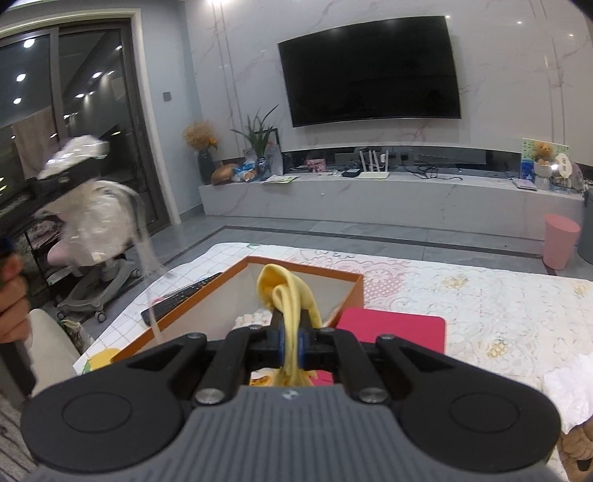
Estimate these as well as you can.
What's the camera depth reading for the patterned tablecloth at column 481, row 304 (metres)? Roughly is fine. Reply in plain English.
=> About 0.4 m.
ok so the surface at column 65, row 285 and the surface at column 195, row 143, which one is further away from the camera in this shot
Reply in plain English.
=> The surface at column 195, row 143 is more distant.
